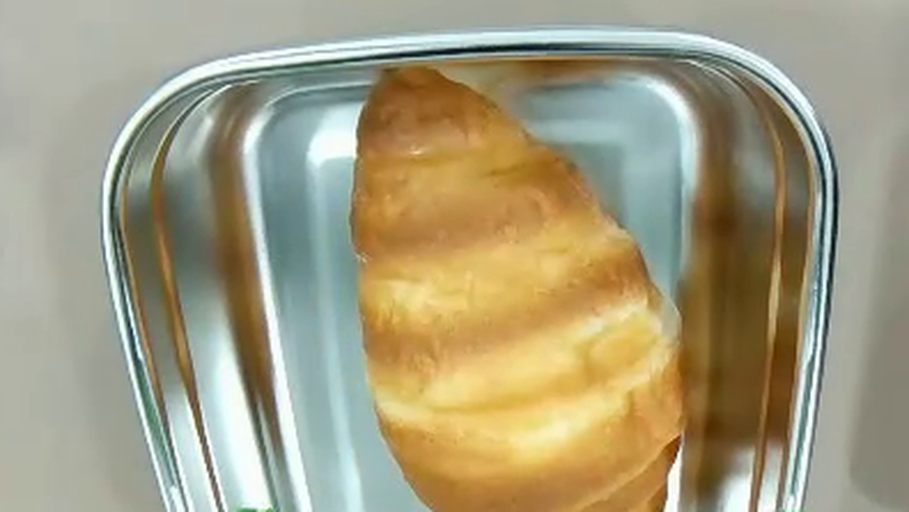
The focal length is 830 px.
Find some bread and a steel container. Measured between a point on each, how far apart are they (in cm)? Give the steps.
Bread: pixel (515, 352), depth ≈ 15.4 cm
Steel container: pixel (154, 258), depth ≈ 14.7 cm
Difference in the image plane ≈ 7.0 cm
Depth difference = 15.4 - 14.7 = 0.7 cm
Total distance = √(difference in the image plane² + depth difference²) = √(7.0² + 0.7²) = 7.0 cm
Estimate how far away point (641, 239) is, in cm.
19.2
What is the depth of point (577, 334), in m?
0.15
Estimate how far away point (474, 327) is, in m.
0.15
